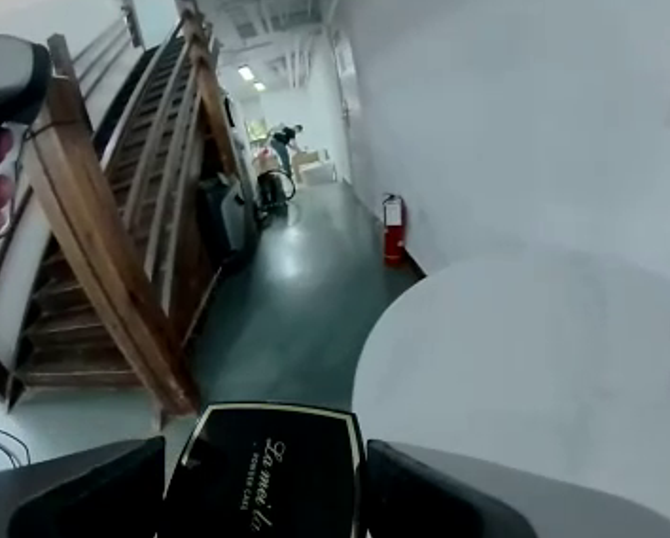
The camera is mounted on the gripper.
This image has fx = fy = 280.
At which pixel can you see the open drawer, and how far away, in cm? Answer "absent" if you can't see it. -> absent
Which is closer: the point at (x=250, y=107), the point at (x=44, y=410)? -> the point at (x=44, y=410)
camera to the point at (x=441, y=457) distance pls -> ~7.8 centimetres
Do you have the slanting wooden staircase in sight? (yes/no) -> yes
